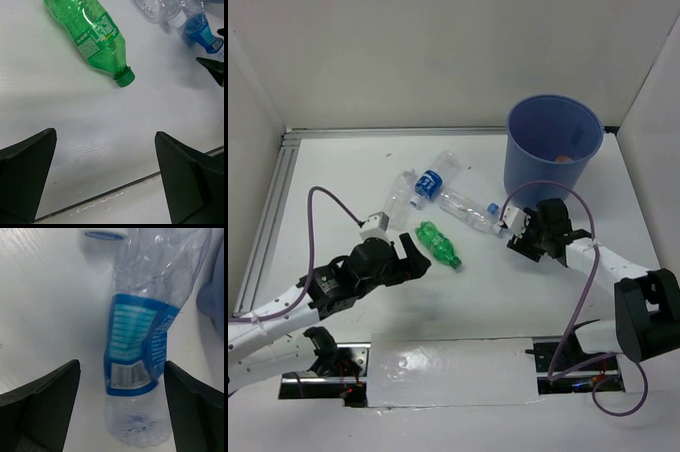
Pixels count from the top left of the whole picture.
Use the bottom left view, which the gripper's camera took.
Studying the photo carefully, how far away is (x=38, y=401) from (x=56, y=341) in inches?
3.40

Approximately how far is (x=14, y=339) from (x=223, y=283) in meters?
0.175

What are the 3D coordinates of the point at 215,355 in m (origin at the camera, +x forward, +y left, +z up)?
(0.232, -0.124, -0.018)

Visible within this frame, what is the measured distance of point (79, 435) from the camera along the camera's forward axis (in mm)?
201

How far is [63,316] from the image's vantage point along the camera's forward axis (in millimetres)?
163

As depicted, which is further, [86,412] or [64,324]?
[86,412]

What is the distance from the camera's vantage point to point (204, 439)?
6.7 centimetres

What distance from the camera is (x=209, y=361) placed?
0.763ft

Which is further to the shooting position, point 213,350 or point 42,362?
point 213,350

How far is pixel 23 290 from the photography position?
0.149 m

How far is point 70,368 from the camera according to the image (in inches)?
5.04

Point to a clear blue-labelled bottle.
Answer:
[137,350]

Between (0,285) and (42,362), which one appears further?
(42,362)

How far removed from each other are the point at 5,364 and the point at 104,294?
0.094 m

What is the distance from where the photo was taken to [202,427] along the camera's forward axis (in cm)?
6.9

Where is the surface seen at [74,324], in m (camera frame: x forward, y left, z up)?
(0.168, 0.030, 0.013)

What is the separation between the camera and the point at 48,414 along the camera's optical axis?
0.096 metres

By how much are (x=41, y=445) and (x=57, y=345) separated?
0.091 m
